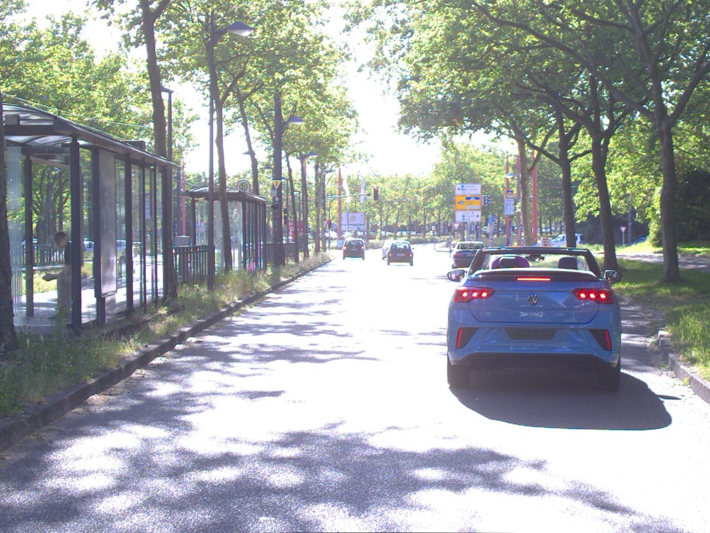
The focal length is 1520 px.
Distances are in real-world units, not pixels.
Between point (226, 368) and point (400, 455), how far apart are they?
6983 millimetres

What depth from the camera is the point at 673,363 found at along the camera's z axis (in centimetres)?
1887

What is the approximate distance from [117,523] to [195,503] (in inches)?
30.3

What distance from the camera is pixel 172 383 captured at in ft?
51.4

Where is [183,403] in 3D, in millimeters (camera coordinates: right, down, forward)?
(-1562, 1243, 13864)

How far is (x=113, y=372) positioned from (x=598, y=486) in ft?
22.5

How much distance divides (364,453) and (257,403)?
3220mm

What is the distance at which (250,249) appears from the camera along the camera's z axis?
42.9 meters

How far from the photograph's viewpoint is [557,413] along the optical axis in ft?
45.0

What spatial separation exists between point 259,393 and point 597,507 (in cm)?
659

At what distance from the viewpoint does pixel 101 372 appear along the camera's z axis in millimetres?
14811

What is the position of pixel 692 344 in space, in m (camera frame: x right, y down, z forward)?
(4.40, 1.00, 19.76)

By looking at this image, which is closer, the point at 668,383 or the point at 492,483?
the point at 492,483

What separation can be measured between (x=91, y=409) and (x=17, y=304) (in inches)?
84.6

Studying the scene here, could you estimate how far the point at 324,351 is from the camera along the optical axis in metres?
20.0

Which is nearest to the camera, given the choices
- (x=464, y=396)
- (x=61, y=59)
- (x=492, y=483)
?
(x=492, y=483)

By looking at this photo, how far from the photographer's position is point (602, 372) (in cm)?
1492

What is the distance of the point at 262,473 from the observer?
386 inches

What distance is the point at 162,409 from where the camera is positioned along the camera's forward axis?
44.0 feet

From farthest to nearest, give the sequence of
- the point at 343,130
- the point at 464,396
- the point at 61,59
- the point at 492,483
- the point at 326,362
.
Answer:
the point at 343,130 → the point at 61,59 → the point at 326,362 → the point at 464,396 → the point at 492,483

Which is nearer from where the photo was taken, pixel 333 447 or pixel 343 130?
pixel 333 447

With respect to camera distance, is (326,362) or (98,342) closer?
(98,342)

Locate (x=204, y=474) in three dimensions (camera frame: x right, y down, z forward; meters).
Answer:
(-0.98, 1.34, 9.91)
